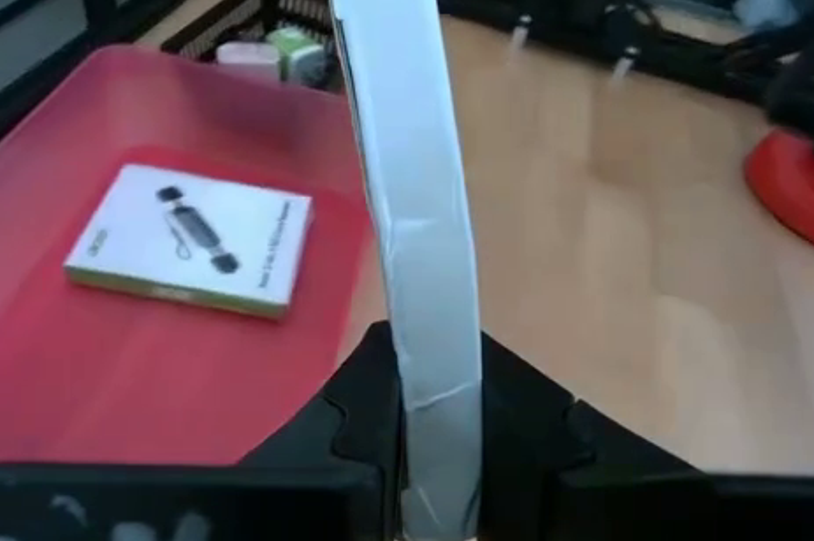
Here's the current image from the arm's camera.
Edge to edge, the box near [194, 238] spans 120 millimeters.
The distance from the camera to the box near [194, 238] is 320 millimeters.
